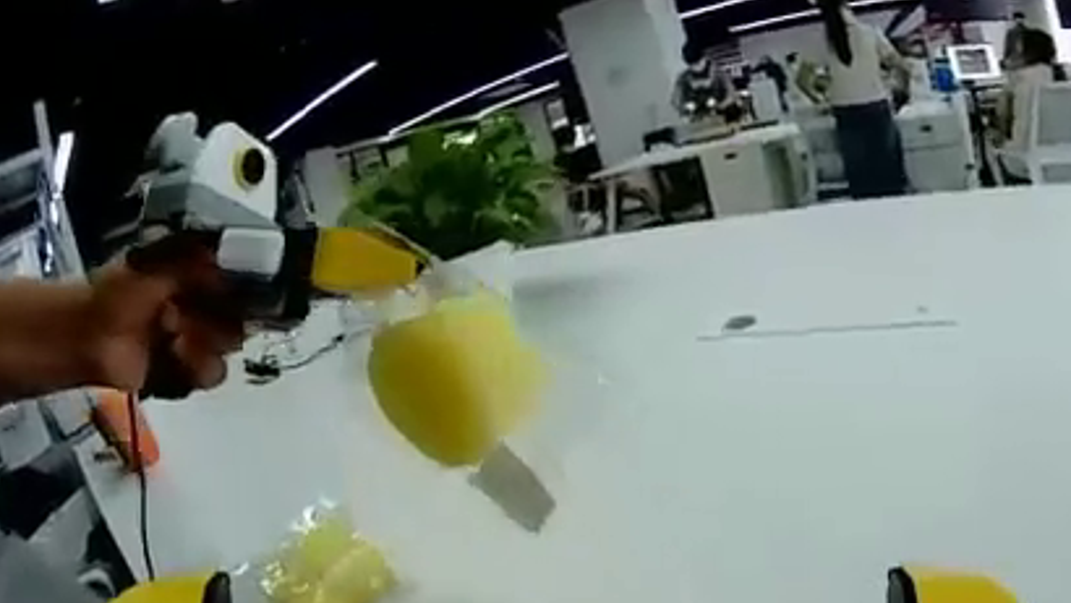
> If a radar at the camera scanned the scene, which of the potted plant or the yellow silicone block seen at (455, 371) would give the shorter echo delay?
The yellow silicone block
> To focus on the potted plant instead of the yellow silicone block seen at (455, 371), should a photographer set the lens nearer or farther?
Farther
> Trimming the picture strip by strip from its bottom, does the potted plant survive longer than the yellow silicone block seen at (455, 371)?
Yes
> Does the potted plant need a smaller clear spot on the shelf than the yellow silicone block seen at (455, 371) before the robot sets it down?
No
